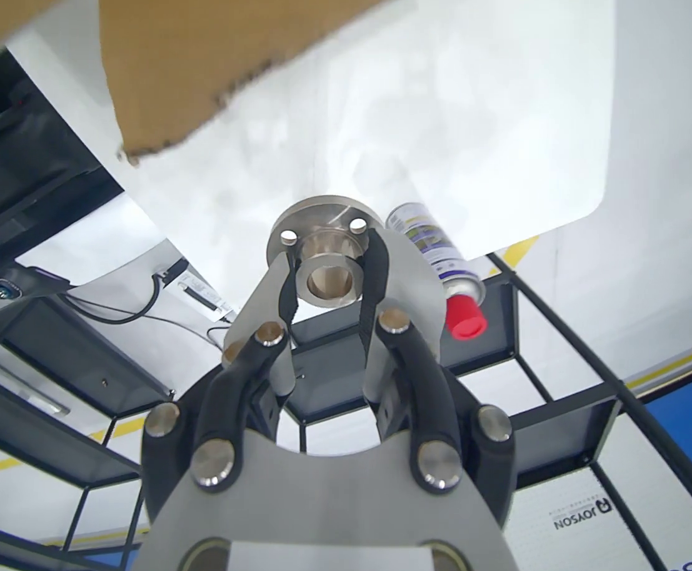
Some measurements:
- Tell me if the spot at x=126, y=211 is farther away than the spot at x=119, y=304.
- nope
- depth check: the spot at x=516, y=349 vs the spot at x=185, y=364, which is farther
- The farther one is the spot at x=185, y=364.
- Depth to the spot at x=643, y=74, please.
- About 87.2 cm from the camera.
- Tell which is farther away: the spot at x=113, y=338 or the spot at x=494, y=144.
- The spot at x=113, y=338 is further away.
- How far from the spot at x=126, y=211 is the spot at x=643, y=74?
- Around 161.7 cm, point to point.
